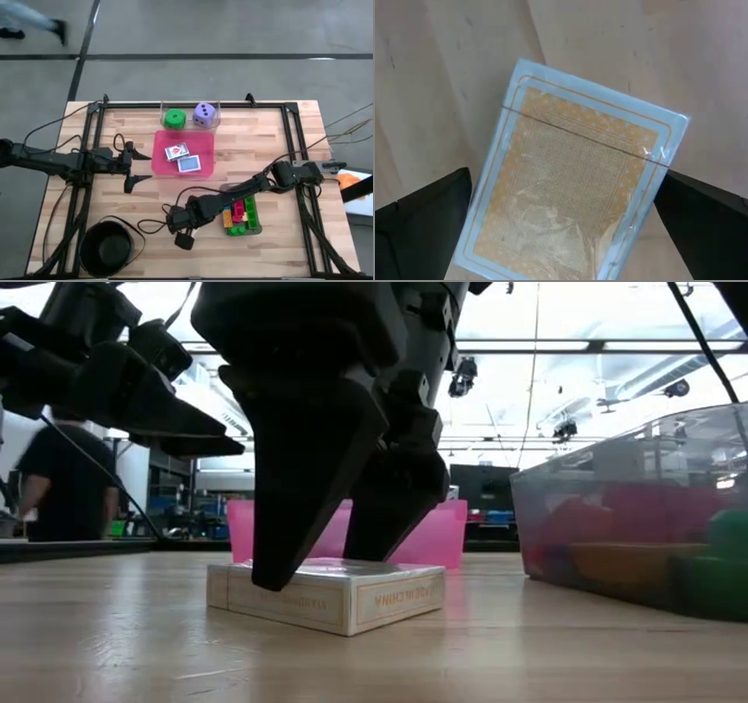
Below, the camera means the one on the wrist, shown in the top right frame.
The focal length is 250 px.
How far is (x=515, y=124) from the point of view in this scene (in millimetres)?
86

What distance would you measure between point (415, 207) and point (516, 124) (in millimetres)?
39

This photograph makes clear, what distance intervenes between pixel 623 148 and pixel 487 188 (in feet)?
0.163

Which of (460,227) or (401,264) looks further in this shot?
(460,227)

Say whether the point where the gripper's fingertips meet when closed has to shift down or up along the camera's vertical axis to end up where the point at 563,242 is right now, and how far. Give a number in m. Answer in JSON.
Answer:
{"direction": "down", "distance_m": 0.019}

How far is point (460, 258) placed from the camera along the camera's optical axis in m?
0.095

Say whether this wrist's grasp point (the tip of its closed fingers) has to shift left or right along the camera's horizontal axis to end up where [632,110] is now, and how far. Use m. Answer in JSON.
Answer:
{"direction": "right", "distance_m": 0.020}

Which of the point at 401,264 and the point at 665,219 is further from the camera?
the point at 665,219

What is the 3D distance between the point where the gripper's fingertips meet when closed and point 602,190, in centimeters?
2.6

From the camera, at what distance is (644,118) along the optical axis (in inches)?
3.26

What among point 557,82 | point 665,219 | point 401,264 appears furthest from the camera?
point 665,219

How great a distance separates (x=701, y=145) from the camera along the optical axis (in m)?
0.119

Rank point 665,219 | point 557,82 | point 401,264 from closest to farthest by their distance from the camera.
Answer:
1. point 401,264
2. point 557,82
3. point 665,219

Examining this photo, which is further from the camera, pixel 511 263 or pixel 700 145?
pixel 700 145

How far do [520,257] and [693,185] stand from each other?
0.222 ft

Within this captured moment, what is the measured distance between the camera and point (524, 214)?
9.0cm

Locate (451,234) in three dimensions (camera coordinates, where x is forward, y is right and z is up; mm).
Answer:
(86, -39, -33)

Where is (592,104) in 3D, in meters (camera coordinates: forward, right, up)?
(0.083, 0.010, 0.011)

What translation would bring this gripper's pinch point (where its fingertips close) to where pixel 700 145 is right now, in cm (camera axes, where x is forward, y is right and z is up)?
(0.9, 6.0, 1.5)

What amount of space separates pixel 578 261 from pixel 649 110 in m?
0.059

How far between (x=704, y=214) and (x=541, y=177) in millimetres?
55

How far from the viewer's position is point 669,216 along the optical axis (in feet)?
0.342

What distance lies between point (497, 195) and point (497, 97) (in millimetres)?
52

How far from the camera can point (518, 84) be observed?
0.083 metres

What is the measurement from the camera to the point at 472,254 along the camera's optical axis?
9.5 cm

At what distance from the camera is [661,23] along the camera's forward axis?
0.367 feet

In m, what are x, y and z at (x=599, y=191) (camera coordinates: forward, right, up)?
(0.087, 0.013, -0.017)
